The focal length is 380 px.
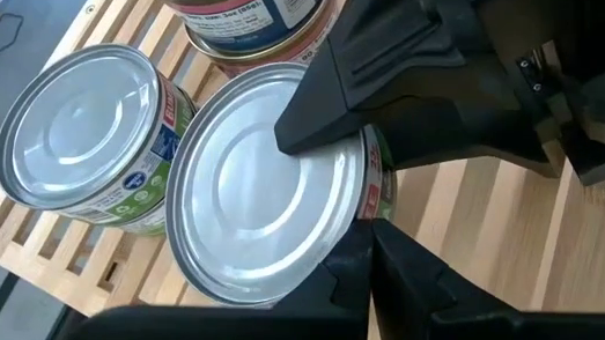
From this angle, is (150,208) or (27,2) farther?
(27,2)

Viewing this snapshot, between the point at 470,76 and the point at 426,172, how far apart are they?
10.6 cm

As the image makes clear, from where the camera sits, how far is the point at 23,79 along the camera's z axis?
79.39 inches

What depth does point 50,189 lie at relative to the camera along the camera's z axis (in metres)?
0.167

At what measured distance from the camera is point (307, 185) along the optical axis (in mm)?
125

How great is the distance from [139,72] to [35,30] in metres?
2.492

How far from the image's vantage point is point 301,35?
0.189m

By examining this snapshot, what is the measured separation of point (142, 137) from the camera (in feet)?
0.536

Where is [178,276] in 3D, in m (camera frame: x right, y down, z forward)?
(-0.068, 0.059, 0.212)

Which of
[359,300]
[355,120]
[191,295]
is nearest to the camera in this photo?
[359,300]

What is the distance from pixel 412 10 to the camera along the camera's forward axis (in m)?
0.093

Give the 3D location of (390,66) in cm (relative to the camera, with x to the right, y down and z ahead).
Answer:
(2.3, -2.7, 9.5)

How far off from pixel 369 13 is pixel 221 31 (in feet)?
0.330

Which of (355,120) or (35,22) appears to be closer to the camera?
(355,120)

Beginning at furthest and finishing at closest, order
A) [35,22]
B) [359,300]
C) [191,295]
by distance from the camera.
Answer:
[35,22] > [191,295] > [359,300]

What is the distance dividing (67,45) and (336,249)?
34.0 cm

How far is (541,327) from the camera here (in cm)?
3.3

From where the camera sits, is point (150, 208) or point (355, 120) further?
point (150, 208)

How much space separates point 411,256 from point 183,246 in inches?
3.60

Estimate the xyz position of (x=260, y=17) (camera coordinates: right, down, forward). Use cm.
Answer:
(-1.9, -6.9, 17.3)

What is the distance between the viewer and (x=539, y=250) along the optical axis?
155mm

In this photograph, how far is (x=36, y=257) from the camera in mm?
250
